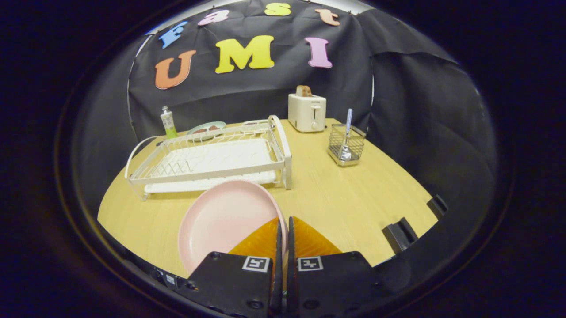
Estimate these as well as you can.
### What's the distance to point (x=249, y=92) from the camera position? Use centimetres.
70.6cm

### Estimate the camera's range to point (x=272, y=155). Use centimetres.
43.7cm

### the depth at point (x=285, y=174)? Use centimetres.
29.0cm

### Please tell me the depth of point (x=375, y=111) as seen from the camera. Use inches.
32.4in

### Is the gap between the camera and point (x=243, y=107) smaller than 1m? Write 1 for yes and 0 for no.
1

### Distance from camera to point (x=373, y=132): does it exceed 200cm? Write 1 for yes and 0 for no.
0

